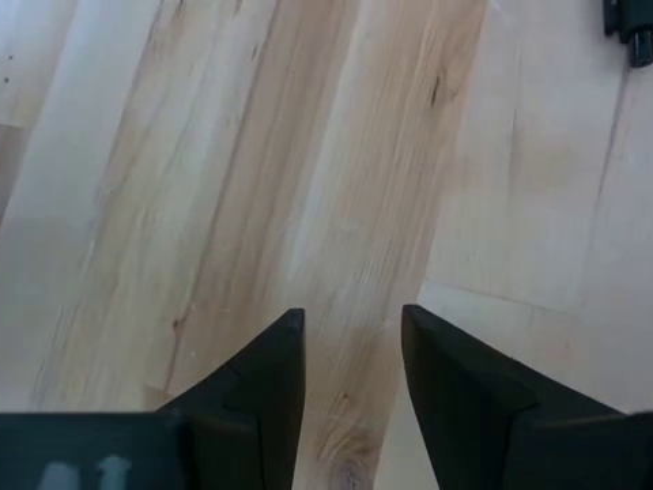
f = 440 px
* **the surface at (181,203) z-depth:** 0.167 m
* **direct distance the surface at (41,217)–the surface at (459,214):** 0.168 m
* **the surface at (650,282) distance from lens:** 0.127 m
* **Euclidean distance the surface at (606,328) to the surface at (650,282):** 0.018 m
* **the surface at (41,217) depth (from camera):** 0.181 m
